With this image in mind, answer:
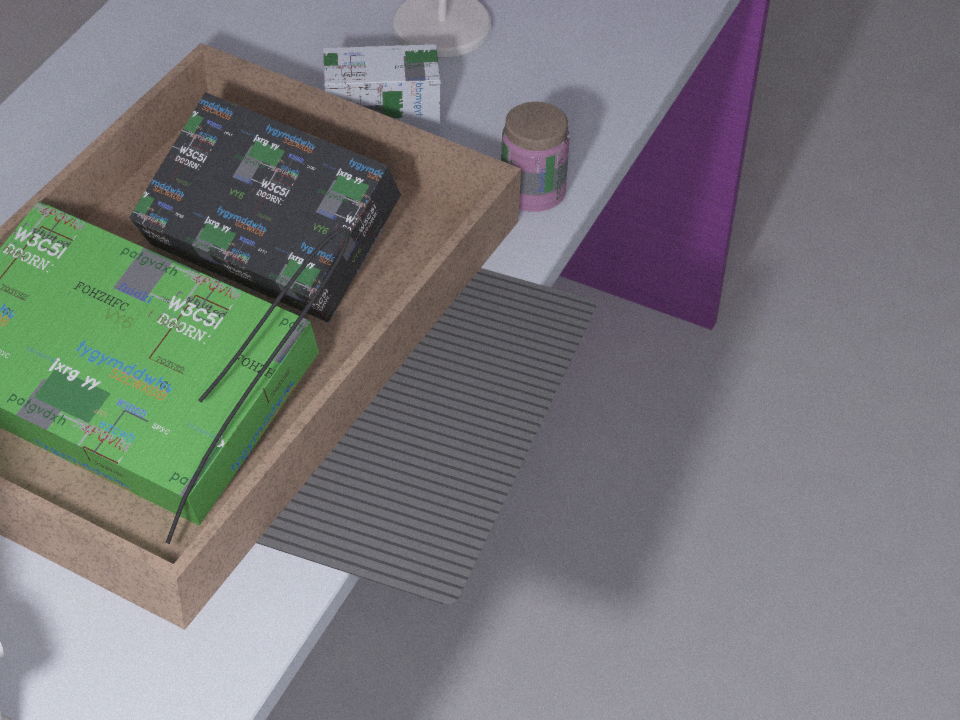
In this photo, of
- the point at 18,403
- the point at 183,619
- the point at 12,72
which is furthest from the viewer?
the point at 12,72

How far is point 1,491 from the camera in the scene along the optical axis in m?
1.644

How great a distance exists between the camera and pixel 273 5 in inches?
88.14

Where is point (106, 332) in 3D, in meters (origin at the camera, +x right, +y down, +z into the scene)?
(-0.349, -0.026, 1.766)

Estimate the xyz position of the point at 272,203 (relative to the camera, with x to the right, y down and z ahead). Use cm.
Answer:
(-20.6, -15.5, 187.3)

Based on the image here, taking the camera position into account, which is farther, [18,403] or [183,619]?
[18,403]

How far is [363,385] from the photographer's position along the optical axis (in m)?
1.787

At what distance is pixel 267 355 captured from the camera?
1.738 metres

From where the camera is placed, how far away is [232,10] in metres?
2.230

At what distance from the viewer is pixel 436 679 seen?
2.418m

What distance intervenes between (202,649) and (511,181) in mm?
594

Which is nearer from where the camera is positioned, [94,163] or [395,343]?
[395,343]

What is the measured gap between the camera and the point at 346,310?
6.228 feet

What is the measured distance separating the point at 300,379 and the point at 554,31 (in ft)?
2.019

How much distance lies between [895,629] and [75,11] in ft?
5.920

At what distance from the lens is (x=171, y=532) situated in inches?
65.15

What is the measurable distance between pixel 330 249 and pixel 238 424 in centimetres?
22.9

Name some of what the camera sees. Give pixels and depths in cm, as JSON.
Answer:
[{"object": "jar", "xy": [537, 153], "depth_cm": 194.2}]
